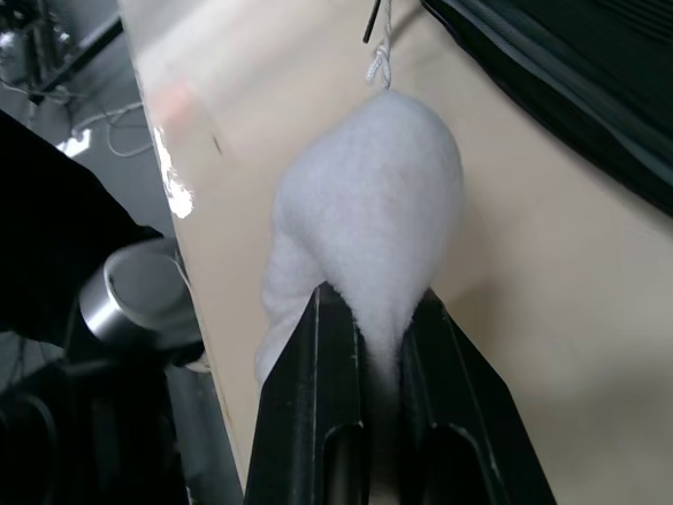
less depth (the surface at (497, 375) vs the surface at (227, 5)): the surface at (497, 375)
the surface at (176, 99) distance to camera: 0.249 m
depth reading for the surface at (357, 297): 0.071 m
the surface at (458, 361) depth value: 0.064 m
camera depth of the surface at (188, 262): 0.209 m
